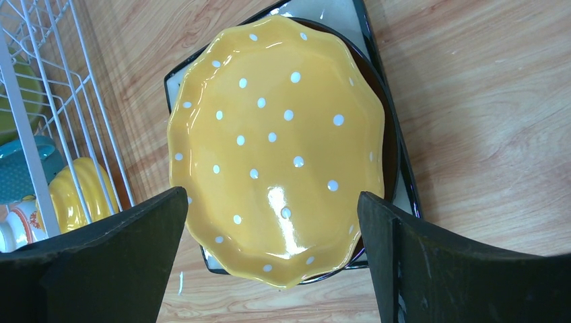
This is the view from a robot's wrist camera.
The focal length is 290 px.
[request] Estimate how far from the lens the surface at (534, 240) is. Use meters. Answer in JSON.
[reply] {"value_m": 0.175}
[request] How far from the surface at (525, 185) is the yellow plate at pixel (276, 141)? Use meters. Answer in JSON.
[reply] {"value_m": 0.162}
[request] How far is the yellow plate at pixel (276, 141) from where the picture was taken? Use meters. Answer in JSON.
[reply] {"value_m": 0.218}
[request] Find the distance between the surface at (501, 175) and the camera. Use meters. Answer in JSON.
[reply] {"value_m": 0.181}
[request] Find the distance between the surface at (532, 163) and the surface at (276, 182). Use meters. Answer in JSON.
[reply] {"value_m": 0.164}
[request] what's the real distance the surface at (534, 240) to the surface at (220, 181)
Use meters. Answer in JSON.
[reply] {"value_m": 0.224}
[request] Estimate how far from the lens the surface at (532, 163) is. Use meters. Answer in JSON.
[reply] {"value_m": 0.173}
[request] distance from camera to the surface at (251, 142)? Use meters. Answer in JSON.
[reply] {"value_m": 0.231}
